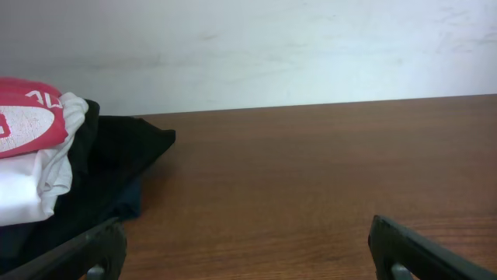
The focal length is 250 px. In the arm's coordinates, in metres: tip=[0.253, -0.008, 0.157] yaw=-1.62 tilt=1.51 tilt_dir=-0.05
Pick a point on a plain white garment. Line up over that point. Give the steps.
Plain white garment: pixel (35, 172)
Spot straight below the gripper: below the picture
Error right in the picture ≈ -0.207 m
Error up in the picture ≈ 0.126 m
Picture right, in the arm's axes = (cos(yaw), sin(yaw)) = (cos(-1.62), sin(-1.62)) = (-0.049, -0.999)
Picture up, in the arm's axes = (-sin(yaw), cos(yaw)) = (0.999, -0.049)
Move = error right × picture right + error up × picture up = -0.207 × (-0.049, -0.999) + 0.126 × (0.999, -0.049) = (0.136, 0.201) m
Goal = tip + move = (0.253, -0.008) + (0.136, 0.201) = (0.389, 0.193) m
Distance to move = √(0.136² + 0.201²) = 0.243 m
Lined up to begin with (within 0.02 m)? 0.243 ≥ 0.02, so no
